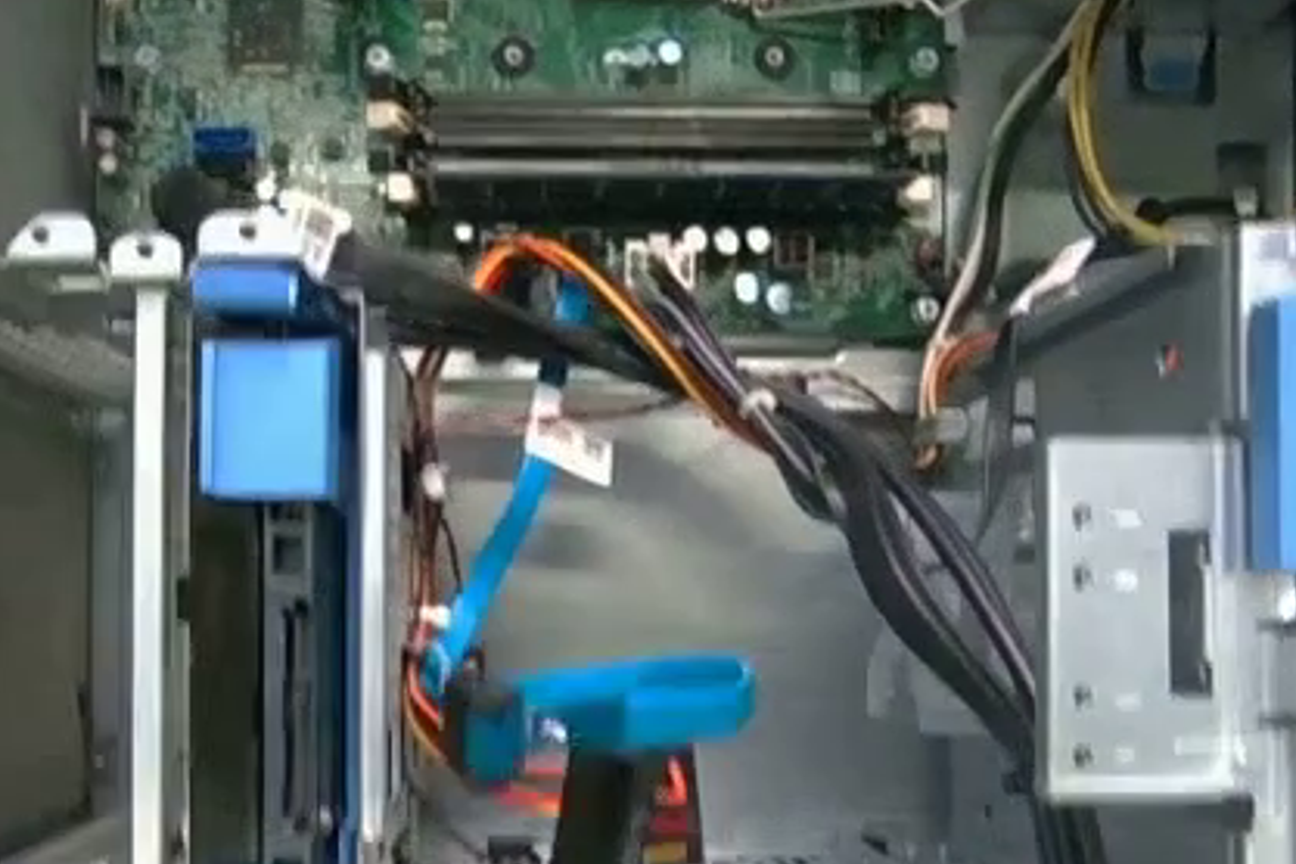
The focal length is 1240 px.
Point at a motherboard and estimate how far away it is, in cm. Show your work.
Location: (464, 32)
Opposite edges: (101, 82), (943, 82)
Span in pixels = 943 − 101 = 842 px
Physical span ≈ 24.2 cm
Distance = focal length × physical span ÷ span in pixels = 1240 × 24.2 ÷ 842 = 35.6 cm
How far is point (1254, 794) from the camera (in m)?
0.209
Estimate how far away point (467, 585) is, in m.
0.301
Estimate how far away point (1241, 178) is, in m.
0.363
